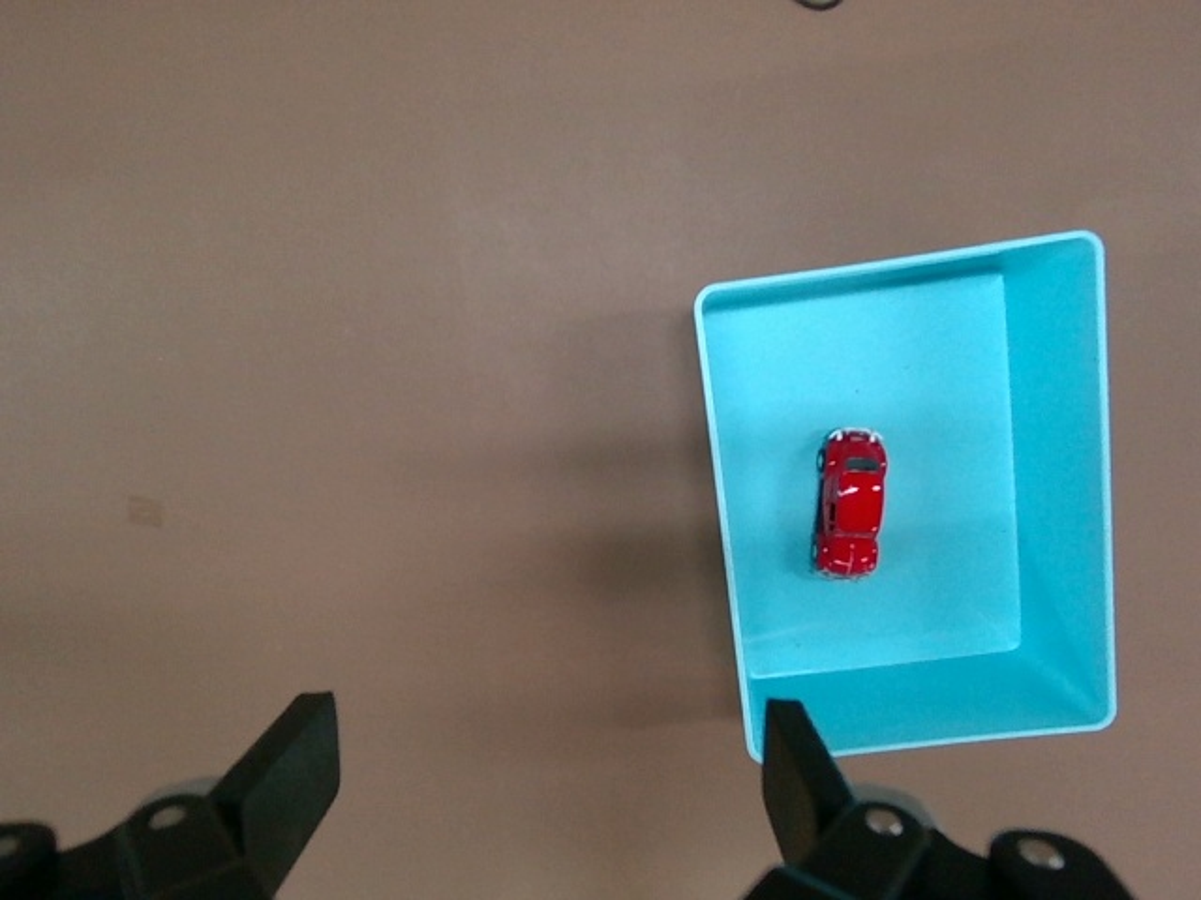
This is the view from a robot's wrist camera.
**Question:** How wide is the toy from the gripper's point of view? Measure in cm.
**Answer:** About 4 centimeters.

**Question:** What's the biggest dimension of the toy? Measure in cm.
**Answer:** Maybe 11 centimeters.

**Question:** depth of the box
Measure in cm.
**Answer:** The box sits about 48 centimeters away.

